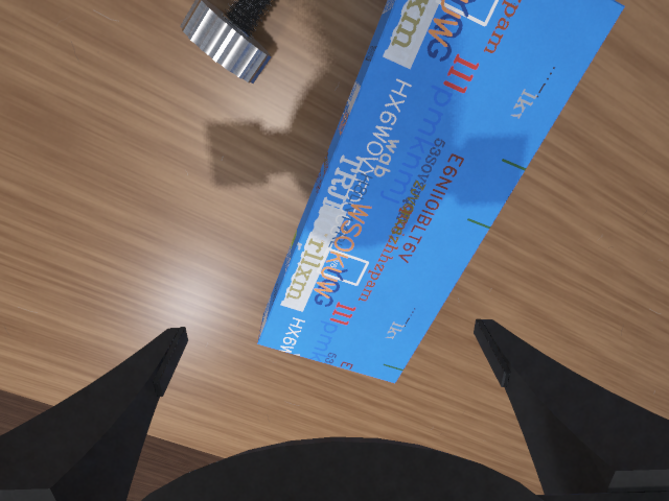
How far does the box @ (423, 169) lie from the point of view of this shot in cm? Answer: 20.7 centimetres
How far does the bolt @ (227, 38) lie from the point of view of this shot in cm? Answer: 17.2 centimetres
How far does the point at (578, 305) lie from the point of view of this shot in cm? Answer: 28.6 centimetres
How far does the point at (456, 378) lie from the point of view of this shot in cm? Answer: 31.1 centimetres
